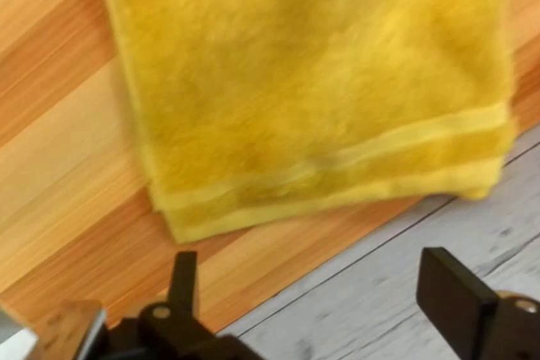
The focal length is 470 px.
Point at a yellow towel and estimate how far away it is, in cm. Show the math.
Location: (320, 95)
Endpoints: (136, 115), (511, 80)
Span in the image = √((511 - 136)² + (115 - 80)²) = 377 px
Real span ≈ 18.5 cm
Depth = focal length × real span / span in the image = 470 × 18.5 / 377 = 23.1 cm
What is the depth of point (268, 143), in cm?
23.8
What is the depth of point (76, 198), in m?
0.25
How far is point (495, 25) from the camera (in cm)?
22.4
